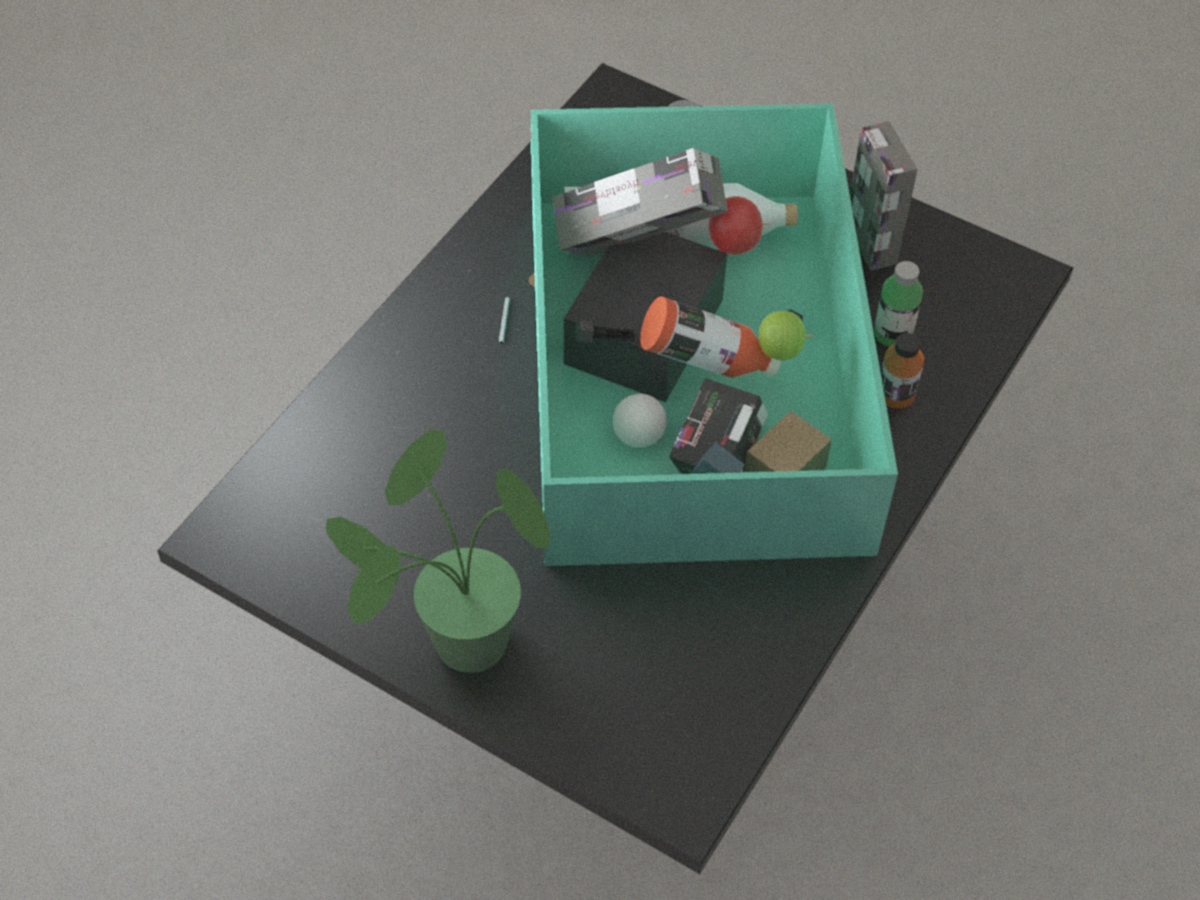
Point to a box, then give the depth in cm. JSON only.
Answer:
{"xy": [629, 304], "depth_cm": 229.3}

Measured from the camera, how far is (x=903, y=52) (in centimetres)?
368.7

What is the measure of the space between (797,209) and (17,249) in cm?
157.2

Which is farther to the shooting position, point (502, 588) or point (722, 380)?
point (722, 380)

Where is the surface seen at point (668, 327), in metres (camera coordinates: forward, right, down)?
(2.191, 0.082, -0.147)

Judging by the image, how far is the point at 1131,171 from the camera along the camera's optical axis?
349.9cm

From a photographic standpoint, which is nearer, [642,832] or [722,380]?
[642,832]

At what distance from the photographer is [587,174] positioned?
8.141 feet

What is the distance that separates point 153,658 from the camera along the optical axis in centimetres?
284.3

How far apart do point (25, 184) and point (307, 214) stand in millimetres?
542

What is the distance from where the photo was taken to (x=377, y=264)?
10.929 feet

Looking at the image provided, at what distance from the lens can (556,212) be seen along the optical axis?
2.345 metres

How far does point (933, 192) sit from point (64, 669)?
5.898 ft

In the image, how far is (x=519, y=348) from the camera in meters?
2.373

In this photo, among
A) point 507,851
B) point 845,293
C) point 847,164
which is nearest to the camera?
point 845,293

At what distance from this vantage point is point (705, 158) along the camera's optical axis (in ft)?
7.412

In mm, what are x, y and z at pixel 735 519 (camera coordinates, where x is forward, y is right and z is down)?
(2115, 157, 81)

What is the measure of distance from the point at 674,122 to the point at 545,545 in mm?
769
